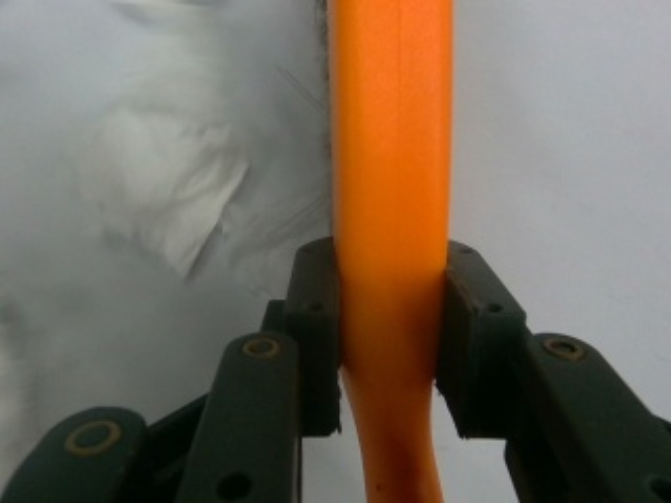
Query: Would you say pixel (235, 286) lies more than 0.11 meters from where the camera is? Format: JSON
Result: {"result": true}
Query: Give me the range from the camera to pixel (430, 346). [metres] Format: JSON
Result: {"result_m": 0.092}
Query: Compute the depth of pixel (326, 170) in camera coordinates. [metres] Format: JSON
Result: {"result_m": 0.153}
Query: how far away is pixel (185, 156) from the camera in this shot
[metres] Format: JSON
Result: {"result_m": 0.145}
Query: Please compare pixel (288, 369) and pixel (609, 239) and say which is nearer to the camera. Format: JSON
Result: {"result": "pixel (288, 369)"}
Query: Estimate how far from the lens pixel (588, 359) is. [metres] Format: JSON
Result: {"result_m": 0.068}
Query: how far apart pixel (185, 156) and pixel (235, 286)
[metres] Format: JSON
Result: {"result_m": 0.045}
